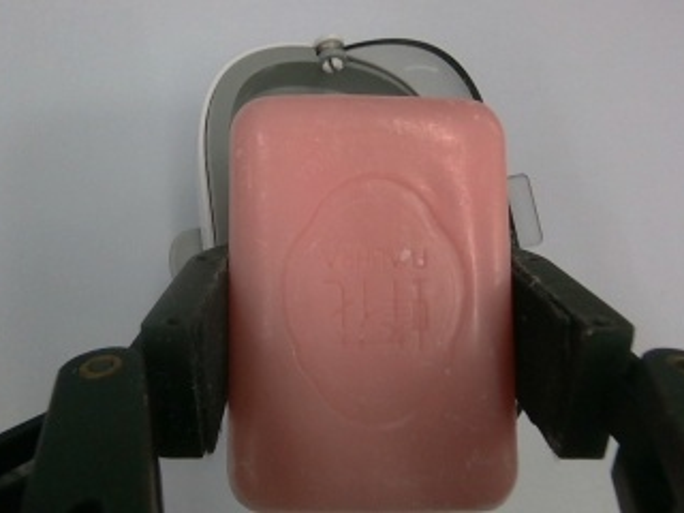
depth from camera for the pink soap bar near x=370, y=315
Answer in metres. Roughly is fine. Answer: 0.07 metres.
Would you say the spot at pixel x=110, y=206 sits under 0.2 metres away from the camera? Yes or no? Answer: Yes.
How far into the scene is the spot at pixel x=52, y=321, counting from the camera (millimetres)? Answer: 155 millimetres.
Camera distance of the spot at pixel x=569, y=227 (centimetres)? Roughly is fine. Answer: 21 centimetres.
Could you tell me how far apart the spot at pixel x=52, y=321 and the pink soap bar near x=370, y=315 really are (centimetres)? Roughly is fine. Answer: 13 centimetres.
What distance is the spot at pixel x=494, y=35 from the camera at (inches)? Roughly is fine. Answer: 9 inches.
